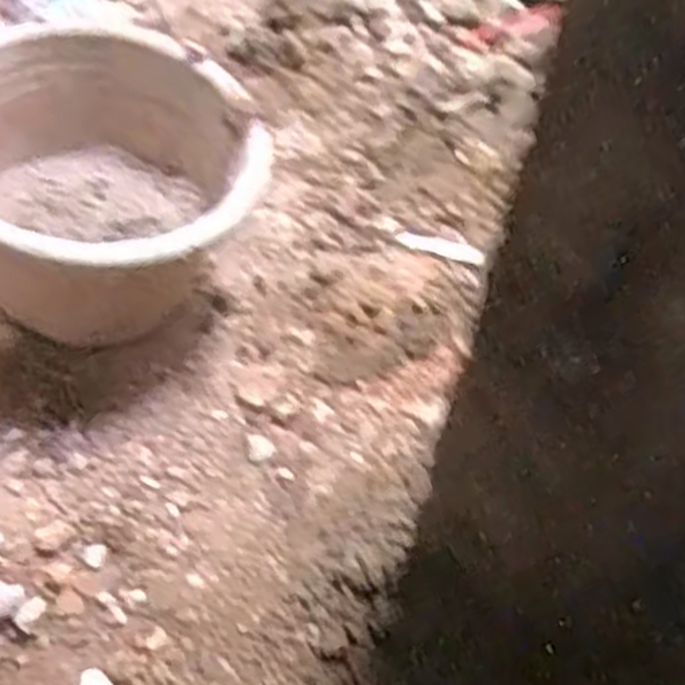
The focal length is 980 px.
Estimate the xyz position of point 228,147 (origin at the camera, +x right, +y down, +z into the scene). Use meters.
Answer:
(-0.086, -0.144, 0.750)

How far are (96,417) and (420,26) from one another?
0.607 m

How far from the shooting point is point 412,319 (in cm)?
81.6

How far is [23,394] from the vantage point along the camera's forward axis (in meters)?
0.746

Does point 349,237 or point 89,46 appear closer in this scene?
point 89,46

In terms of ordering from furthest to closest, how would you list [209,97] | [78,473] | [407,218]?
1. [407,218]
2. [209,97]
3. [78,473]

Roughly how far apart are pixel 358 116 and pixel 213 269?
26.2 centimetres

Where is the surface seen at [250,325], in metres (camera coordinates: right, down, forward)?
(-0.076, -0.014, 0.811)

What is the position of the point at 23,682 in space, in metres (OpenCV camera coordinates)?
(-0.209, 0.222, 0.611)

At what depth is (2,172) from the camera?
81.6cm

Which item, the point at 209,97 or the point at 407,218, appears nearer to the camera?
the point at 209,97

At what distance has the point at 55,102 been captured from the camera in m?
0.795

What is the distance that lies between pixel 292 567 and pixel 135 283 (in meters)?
0.288

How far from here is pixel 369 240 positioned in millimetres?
866

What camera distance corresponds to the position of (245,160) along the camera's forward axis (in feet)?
2.316

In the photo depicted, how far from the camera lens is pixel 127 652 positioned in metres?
0.623

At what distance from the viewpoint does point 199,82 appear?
785mm

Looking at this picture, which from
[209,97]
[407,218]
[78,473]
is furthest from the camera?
[407,218]

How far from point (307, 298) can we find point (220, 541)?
0.785 ft

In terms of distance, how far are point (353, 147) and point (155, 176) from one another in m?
0.219

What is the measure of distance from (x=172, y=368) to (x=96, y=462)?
0.103 m

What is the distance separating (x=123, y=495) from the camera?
69.6cm
